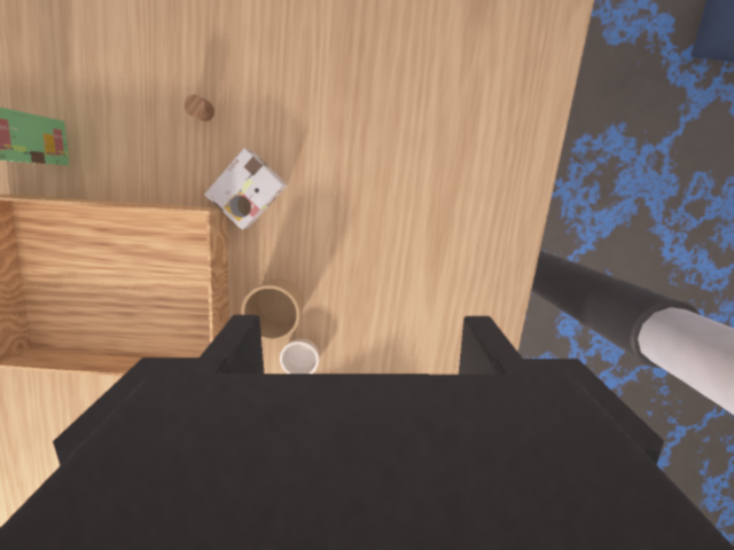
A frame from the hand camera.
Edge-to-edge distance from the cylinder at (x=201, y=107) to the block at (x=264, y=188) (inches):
2
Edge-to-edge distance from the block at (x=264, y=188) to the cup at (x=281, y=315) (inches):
3
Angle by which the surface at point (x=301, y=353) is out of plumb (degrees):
90
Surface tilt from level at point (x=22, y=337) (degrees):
90
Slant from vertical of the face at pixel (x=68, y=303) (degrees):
90
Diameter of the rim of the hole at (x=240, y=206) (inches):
1
